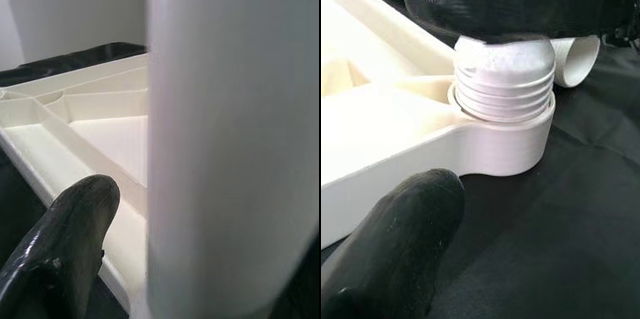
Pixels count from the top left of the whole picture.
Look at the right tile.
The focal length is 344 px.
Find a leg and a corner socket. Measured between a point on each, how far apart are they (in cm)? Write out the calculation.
Leg: pixel (505, 79), depth ≈ 13.5 cm
Corner socket: pixel (502, 134), depth ≈ 15.8 cm
Difference across the image ≈ 2.0 cm
Depth difference = 15.8 - 13.5 = 2.3 cm
Straight-line distance = sqrt(difference across the image^2 + depth difference^2) = sqrt(2.0^2 + 2.3^2) = 3.0 cm
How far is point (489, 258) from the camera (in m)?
0.157
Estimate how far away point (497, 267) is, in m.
0.155
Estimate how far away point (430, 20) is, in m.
0.100
